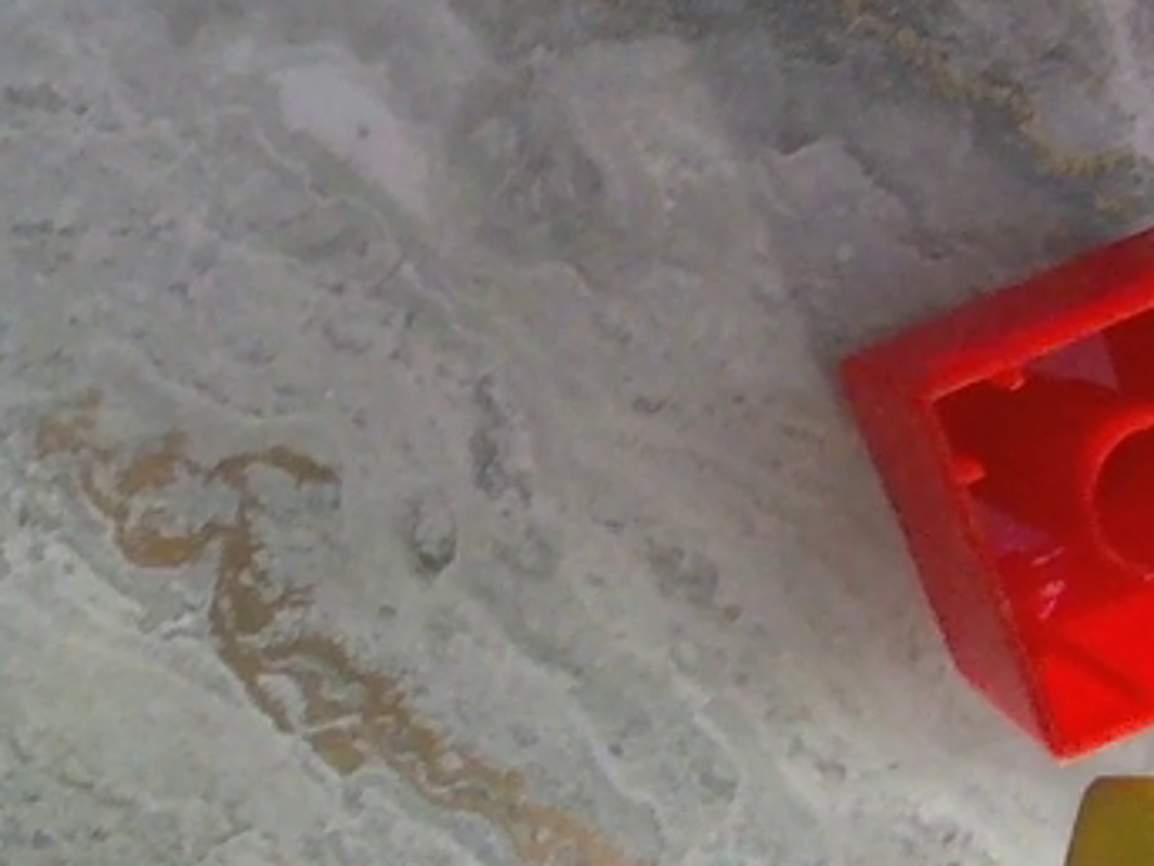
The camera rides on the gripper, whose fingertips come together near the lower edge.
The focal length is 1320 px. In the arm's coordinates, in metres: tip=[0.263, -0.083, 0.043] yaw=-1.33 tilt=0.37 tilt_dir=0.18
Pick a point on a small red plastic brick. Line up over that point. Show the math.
Small red plastic brick: at (1132, 458)
Going straight down, the gripper lands at: (432, 714)
Offset right in the picture ≈ 0.054 m
Offset up in the picture ≈ 0.027 m
Picture right, in the arm's axes = (cos(yaw), sin(yaw)) = (cos(-1.33), sin(-1.33)) = (0.238, -0.971)
Picture up, in the arm's axes = (-sin(yaw), cos(yaw)) = (0.971, 0.238)
Move = offset right · picture right + offset up · picture up = 0.054 · (0.238, -0.971) + 0.027 · (0.971, 0.238) = (0.039, -0.046) m
New position = tip + move = (0.263, -0.083) + (0.039, -0.046) = (0.302, -0.129) m
Length of the move = √(0.039² + (-0.046)²) = 0.060 m
Lined up before moving (within 0.02 m)? 0.060 ≥ 0.02, so no
